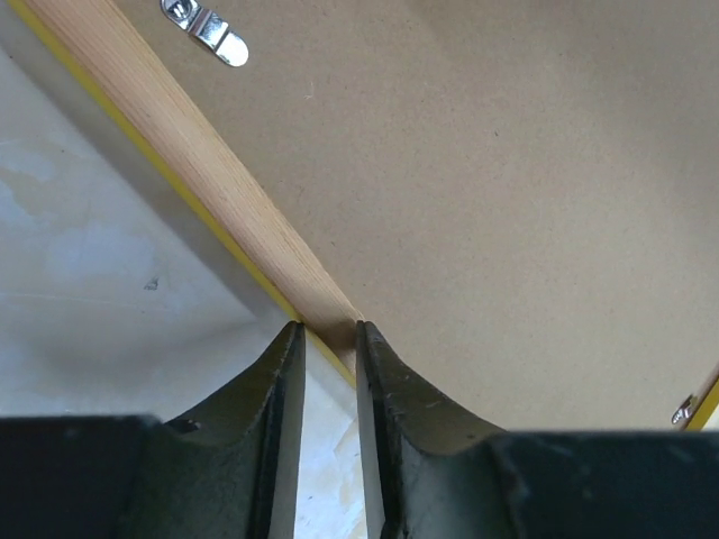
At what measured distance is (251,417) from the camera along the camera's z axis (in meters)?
0.07

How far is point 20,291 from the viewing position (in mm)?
117

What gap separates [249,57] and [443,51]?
67mm

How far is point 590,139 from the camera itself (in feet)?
0.69

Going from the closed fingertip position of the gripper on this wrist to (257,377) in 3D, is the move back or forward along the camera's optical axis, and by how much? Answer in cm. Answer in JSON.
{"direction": "back", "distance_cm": 5.4}

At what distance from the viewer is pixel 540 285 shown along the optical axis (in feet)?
0.69

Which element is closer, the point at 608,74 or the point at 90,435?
the point at 90,435

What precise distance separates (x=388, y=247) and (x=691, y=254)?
0.655ft

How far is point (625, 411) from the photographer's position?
10.55 inches

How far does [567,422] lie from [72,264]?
8.93 inches

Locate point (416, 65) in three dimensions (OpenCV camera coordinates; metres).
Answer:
(0.018, -0.066, 0.157)

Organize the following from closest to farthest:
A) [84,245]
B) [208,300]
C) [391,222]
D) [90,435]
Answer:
[90,435] → [84,245] → [208,300] → [391,222]

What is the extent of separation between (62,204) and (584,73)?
194 mm

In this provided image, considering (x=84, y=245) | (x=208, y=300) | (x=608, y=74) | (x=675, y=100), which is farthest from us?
(x=675, y=100)

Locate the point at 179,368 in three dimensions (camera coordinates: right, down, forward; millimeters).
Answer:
(-55, 30, 143)

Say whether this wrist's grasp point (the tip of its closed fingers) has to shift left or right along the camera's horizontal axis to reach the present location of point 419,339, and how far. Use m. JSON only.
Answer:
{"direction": "right", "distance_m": 0.031}

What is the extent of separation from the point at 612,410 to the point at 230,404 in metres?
0.24

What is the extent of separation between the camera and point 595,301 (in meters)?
0.23

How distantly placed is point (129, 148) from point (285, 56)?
0.163 ft

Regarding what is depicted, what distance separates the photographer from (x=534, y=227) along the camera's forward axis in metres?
0.20

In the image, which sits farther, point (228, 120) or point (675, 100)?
point (675, 100)

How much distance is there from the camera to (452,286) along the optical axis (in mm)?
185

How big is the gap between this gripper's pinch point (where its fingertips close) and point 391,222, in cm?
4.3

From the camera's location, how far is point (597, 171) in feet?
0.71

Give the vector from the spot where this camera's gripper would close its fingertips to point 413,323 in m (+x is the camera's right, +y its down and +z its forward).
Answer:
(0.029, 0.001, 0.030)

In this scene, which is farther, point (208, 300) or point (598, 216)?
point (598, 216)

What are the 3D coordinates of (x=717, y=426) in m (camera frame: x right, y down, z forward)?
(0.230, 0.101, 0.324)
